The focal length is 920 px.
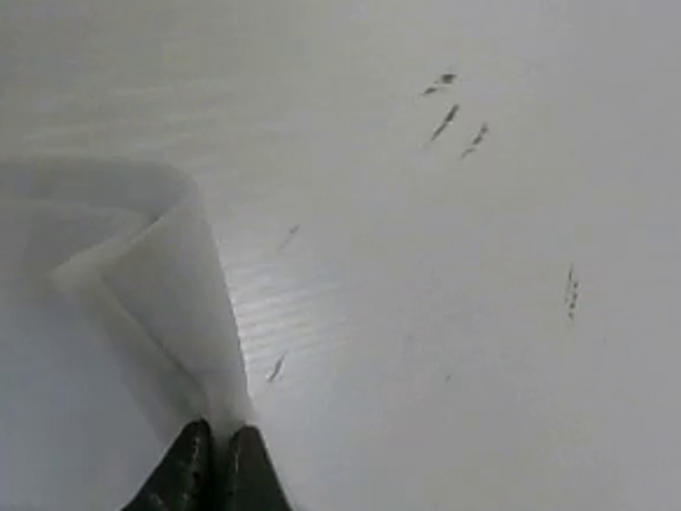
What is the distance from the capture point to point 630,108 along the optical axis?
29.5 centimetres

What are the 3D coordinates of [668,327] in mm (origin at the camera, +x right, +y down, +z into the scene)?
(121, 27, 351)

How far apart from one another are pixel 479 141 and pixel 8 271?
13.6cm

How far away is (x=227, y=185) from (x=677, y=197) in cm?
18.3

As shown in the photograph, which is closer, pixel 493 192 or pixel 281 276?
pixel 281 276

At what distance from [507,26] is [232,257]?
0.098 metres

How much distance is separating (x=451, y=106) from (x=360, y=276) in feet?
0.165

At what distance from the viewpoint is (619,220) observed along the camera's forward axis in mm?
310

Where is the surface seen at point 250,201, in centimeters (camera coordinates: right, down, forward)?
(-2.1, -1.2, 21.6)

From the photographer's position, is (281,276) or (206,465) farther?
(281,276)

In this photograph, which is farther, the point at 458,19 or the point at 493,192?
the point at 493,192

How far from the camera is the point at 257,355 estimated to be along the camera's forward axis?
0.230 meters

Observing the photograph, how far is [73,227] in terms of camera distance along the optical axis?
18.4cm

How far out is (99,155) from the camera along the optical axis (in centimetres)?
18.8

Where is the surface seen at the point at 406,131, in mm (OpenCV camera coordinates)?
(16, -31, 240)

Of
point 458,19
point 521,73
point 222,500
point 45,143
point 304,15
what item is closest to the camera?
point 222,500

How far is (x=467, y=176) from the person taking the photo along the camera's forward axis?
0.849 ft

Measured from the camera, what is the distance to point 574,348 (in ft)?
1.041

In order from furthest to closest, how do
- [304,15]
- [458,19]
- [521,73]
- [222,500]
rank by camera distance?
1. [521,73]
2. [458,19]
3. [304,15]
4. [222,500]

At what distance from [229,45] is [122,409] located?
0.273ft

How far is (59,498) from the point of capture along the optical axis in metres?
0.196

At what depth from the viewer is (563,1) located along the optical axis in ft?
0.858

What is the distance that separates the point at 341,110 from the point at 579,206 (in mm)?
104
